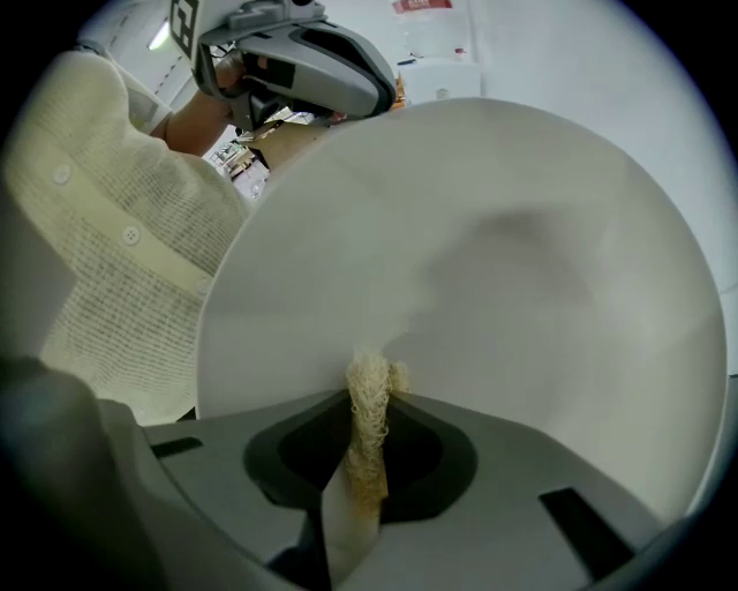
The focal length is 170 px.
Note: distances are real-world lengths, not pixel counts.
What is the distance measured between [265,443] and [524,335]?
16.4cm

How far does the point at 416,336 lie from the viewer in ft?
0.439

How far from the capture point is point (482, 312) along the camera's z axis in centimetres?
11.8

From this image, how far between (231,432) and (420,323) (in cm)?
13.4

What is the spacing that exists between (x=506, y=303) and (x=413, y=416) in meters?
0.110

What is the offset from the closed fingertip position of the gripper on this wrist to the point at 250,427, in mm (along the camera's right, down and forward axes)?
(-38, -4, -55)

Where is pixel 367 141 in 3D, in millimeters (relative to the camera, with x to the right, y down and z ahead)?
(1, -106, 93)

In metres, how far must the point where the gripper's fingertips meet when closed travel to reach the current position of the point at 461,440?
0.072

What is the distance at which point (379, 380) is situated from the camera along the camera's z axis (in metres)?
0.100

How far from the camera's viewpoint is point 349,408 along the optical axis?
9.3 cm

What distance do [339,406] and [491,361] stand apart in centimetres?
10.8

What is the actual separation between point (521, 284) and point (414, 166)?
0.123m

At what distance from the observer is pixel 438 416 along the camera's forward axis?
0.065 m

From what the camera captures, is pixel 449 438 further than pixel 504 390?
No

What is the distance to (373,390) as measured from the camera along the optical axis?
0.096 metres

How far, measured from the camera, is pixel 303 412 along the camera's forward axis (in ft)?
0.232

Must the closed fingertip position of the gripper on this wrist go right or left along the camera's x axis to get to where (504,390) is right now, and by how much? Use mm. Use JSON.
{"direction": "right", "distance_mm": 104}

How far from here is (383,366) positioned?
107 millimetres

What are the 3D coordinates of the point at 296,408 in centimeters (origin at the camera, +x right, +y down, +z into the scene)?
(-3.4, 5.3, 7.4)

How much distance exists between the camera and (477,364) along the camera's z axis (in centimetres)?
10.9

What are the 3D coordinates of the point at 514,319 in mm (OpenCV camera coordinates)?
(112, 14, 109)

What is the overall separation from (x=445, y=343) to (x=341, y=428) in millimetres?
92

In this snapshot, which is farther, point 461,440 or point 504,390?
point 504,390
